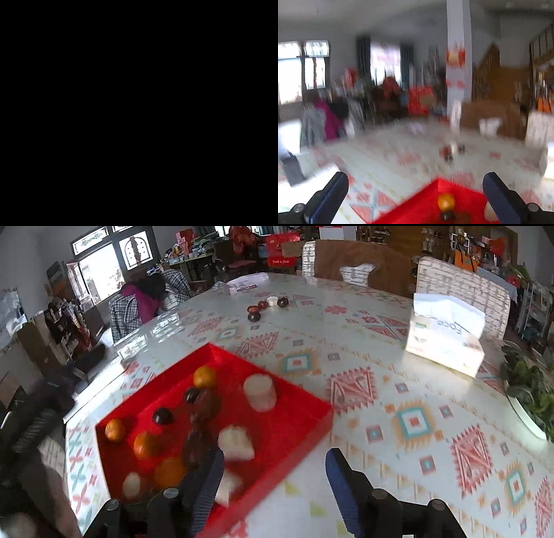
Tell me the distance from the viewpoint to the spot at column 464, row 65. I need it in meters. about 2.44 meters
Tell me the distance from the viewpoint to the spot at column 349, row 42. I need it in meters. about 4.65 meters
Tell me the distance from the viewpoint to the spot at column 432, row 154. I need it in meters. about 0.50 meters
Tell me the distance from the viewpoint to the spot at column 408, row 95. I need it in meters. about 3.72 meters
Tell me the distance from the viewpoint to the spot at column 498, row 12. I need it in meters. about 3.61 meters
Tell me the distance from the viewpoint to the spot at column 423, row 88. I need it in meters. about 2.83 meters
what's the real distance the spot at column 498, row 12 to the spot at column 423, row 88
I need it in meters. about 3.57 meters
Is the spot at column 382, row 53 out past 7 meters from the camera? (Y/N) N
